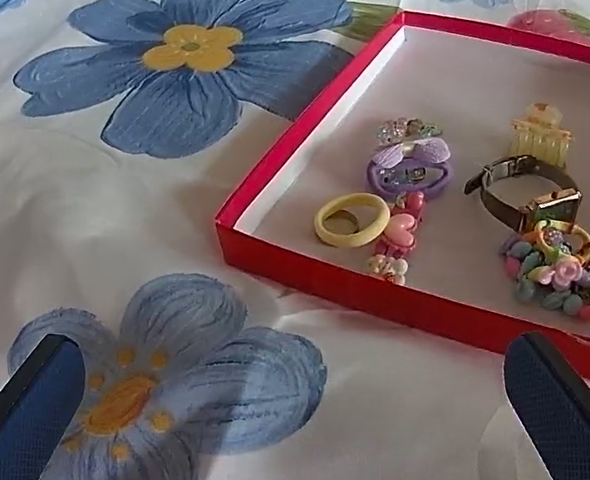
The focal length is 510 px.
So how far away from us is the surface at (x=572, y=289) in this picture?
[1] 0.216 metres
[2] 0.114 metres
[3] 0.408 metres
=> 1
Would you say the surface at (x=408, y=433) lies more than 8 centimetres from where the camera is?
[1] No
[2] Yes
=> 2
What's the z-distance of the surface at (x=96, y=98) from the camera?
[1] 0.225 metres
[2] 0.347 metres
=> 2
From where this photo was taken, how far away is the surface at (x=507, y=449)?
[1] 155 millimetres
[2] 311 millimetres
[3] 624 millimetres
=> 1
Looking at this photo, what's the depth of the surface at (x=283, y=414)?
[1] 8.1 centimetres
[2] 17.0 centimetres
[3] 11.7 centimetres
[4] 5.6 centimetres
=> 2
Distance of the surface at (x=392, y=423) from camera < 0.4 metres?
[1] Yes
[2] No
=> 1
